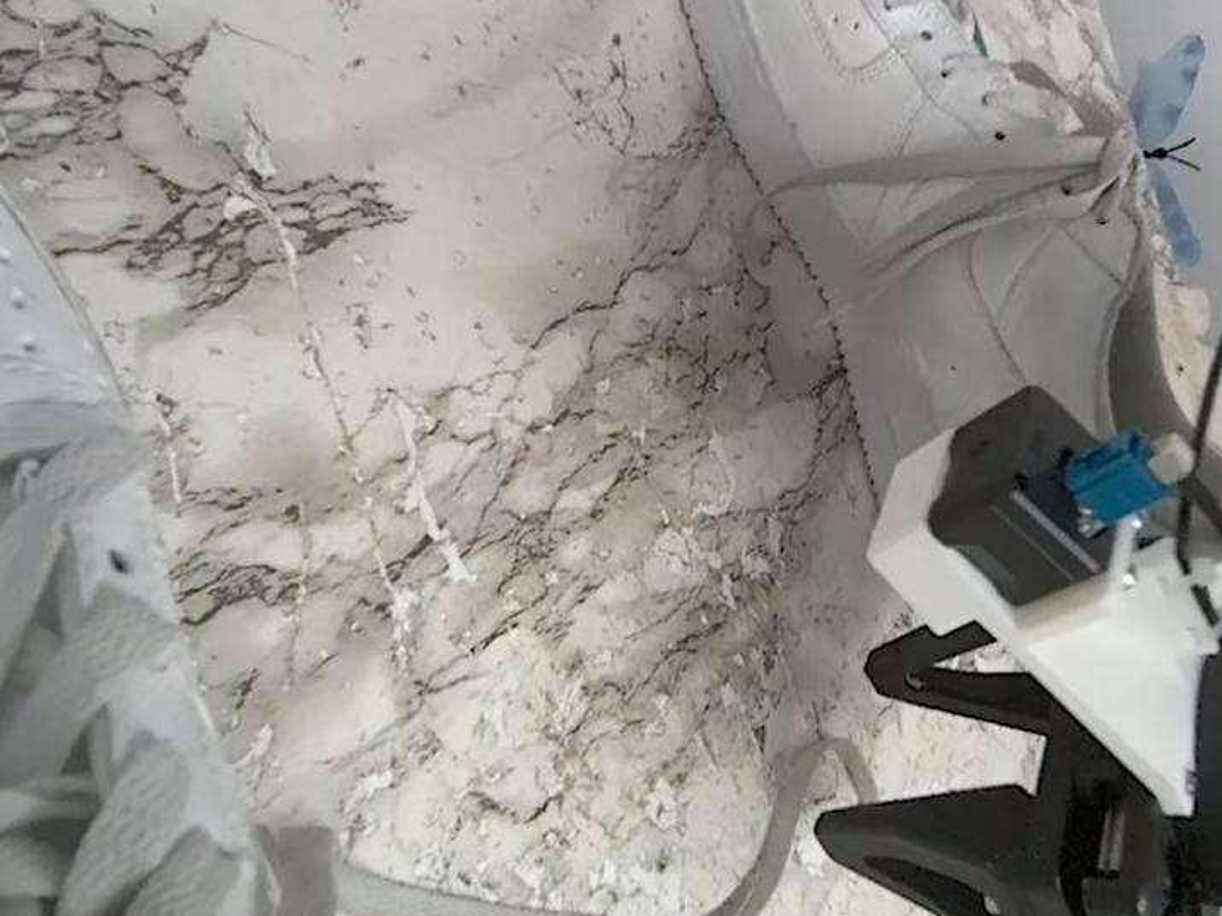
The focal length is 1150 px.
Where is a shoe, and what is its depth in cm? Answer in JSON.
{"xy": [961, 192], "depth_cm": 36.5}
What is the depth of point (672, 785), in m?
0.313
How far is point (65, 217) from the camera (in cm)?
22.8
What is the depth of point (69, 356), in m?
0.166
